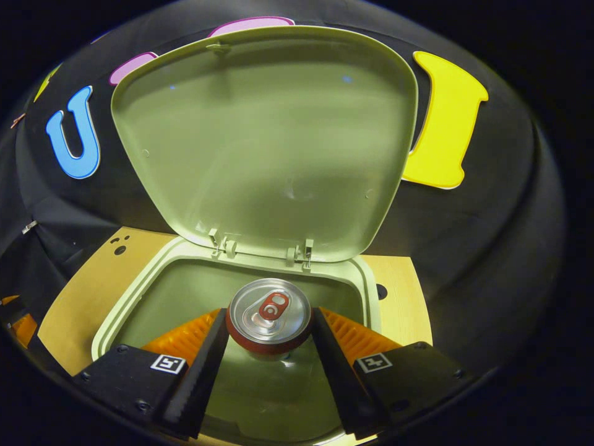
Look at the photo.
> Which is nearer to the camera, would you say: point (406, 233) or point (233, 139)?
Point (233, 139).
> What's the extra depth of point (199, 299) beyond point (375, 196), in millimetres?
110 mm.
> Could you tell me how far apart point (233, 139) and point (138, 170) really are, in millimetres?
89 mm.
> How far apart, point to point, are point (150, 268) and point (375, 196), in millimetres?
197 mm.
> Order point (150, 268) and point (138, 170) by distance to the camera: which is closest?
Point (138, 170).
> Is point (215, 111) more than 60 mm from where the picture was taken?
Yes.
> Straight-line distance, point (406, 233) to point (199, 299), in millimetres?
434 mm.
